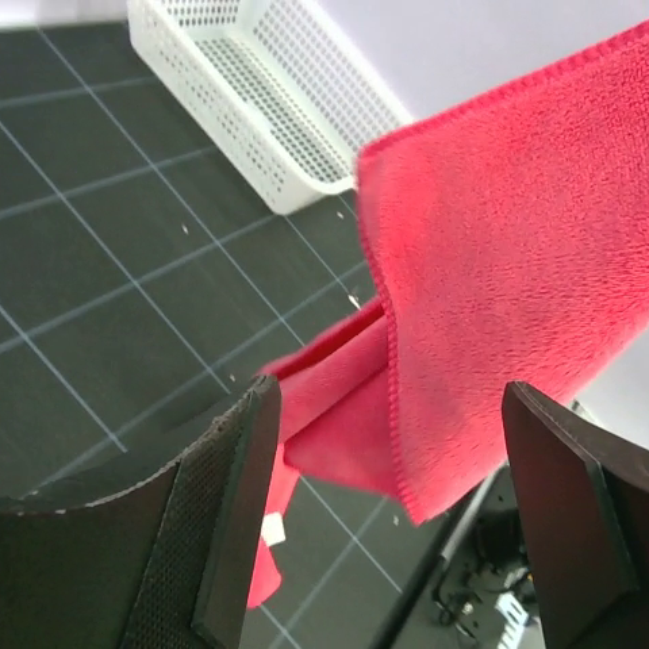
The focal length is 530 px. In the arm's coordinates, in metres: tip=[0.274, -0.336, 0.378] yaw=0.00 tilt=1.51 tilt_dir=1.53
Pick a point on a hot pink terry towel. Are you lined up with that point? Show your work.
Hot pink terry towel: pixel (534, 219)
Spot straight below the gripper: (130, 585)
Gap right in the picture ~ 0.041 m
Gap up in the picture ~ 0.067 m
Picture right, in the arm's axes = (cos(yaw), sin(yaw)) = (cos(0.00), sin(0.00)) = (1.000, 0.000)
Picture up, in the arm's axes = (-sin(yaw), cos(yaw)) = (0.000, 1.000)
Move = gap right * picture right + gap up * picture up = 0.041 * (1.000, 0.000) + 0.067 * (0.000, 1.000) = (0.041, 0.067) m
New position = tip + move = (0.274, -0.336) + (0.041, 0.067) = (0.315, -0.269) m
Distance to move = sqrt(0.041**2 + 0.067**2) = 0.079 m
Lined up (within 0.02 m)? 0.079 >= 0.02, so no
